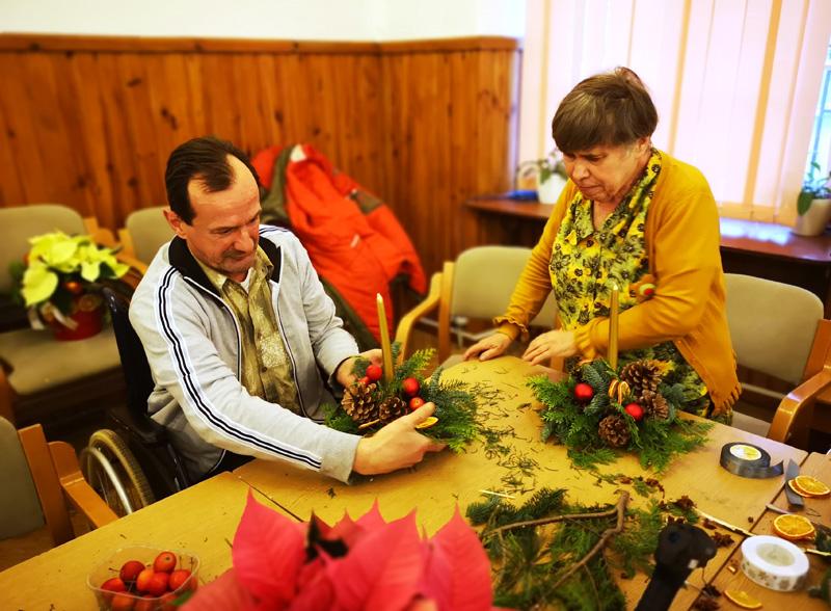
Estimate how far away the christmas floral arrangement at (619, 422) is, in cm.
132.2
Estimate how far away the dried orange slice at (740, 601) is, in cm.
92.6
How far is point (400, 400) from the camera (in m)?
1.358
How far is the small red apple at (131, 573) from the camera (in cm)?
94.5
